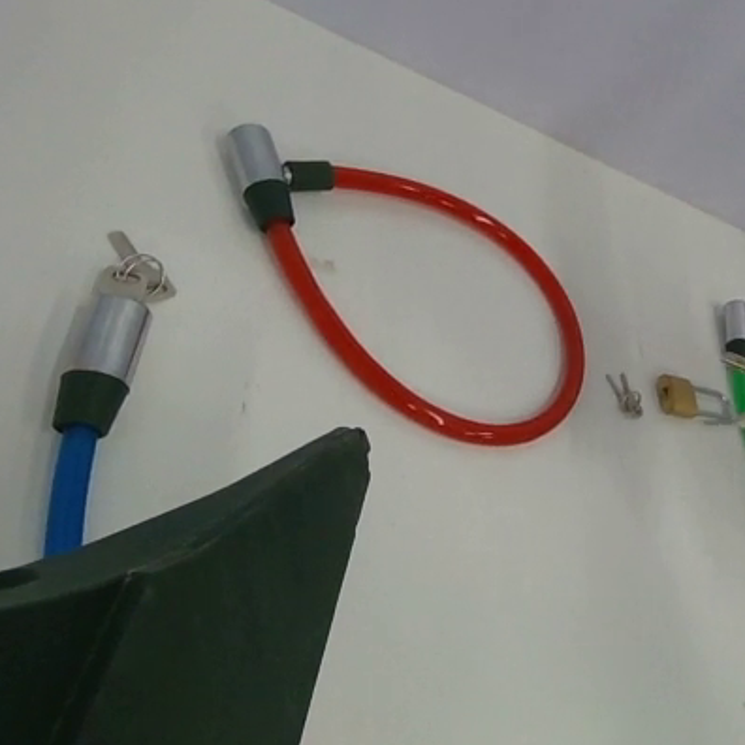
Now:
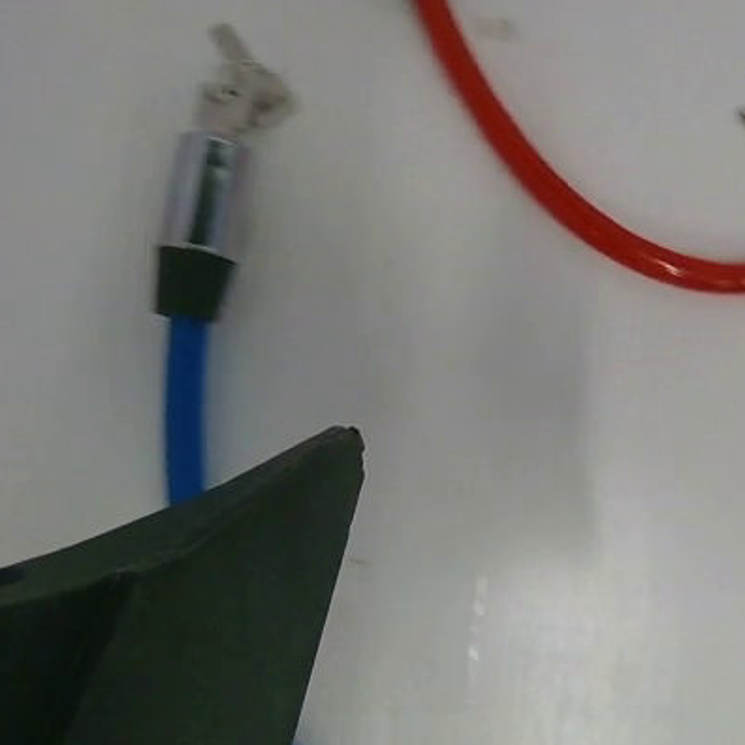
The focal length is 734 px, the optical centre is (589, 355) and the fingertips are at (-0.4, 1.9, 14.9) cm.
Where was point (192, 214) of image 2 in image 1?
[102, 347]
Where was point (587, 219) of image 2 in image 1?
[389, 384]
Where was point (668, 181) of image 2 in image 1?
[439, 370]
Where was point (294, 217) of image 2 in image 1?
[170, 367]
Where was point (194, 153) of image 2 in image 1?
[109, 305]
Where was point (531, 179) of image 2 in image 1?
[349, 356]
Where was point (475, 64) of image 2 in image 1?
[314, 282]
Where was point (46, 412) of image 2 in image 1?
out of view
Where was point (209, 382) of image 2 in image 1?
[85, 489]
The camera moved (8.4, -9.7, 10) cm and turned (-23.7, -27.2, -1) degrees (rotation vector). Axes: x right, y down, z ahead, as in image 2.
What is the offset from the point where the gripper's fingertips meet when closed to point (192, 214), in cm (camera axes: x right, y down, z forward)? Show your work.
Same point in image 1: (102, 347)
Lens distortion: small
Without the rotation = (102, 347) rotated by (23.7, 27.2, 1) degrees = (492, 43)
Disparity in x = 492 − 192 = 300 px
Pixels from centre = 492 − 589 = -97 px
Depth = (focal length × move right − pixels from centre × move ahead) ÷ disparity = (734 × 8.4 − (-97) × 10) ÷ 300 = (6165.6 − (-970)) ÷ 300 = 7135.6 ÷ 300 = 23.8 cm
Right of the camera = (x − centre x) × depth ÷ focal length = (192 − 589) × 23.8 ÷ 734 = -12.9 cm
Down from the camera = (y − centre y) × depth ÷ focal length = (214 − 355) × 23.8 ÷ 734 = -4.6 cm
From the fingertips = (right, down, depth) − fingertips = (-12.9, -4.6, 23.8) − (-0.4, 1.9, 14.9) = (-12.5, -6.5, 8.9) cm
Between the fingers? no
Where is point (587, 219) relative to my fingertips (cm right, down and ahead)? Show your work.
Same point in image 1: (389, 384)
Lens distortion: small
Without the rotation = (389, 384) rotated by (23.7, 27.2, 1) degrees = (751, 62)
Disparity in x = 751 − 587 = 164 px
Pixels from centre = 751 − 589 = 162 px
Depth = (focal length × move right − pixels from centre × move ahead) ÷ disparity = (734 × 8.4 − 162 × 10) ÷ 164 = (6165.6 − 1620) ÷ 164 = 4545.6 ÷ 164 = 27.7 cm
Right of the camera = (x − centre x) × depth ÷ focal length = (587 − 589) × 27.7 ÷ 734 = -0.1 cm
Down from the camera = (y − centre y) × depth ÷ focal length = (219 − 355) × 27.7 ÷ 734 = -5.1 cm
From the fingertips = (right, down, depth) − fingertips = (-0.1, -5.1, 27.7) − (-0.4, 1.9, 14.9) = (0.3, -7.0, 12.8) cm
Between the fingers? no
